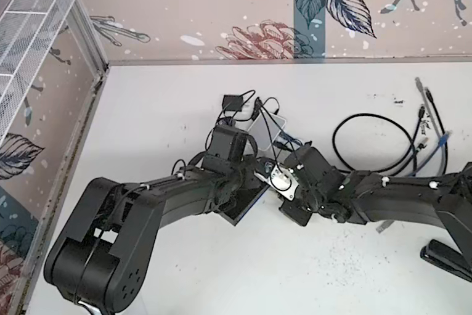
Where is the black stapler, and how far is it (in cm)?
(442, 256), 85.6 cm
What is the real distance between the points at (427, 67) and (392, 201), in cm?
75.3
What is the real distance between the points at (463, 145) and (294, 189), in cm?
46.3
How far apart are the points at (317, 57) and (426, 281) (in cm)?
66.1
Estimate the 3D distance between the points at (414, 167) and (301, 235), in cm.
30.9
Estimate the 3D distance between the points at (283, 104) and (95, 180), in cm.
65.6
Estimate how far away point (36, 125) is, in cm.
100.5
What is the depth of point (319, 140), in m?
1.072
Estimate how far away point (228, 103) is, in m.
1.117
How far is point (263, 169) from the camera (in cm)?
84.5
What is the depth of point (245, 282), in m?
0.865
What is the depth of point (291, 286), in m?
0.858
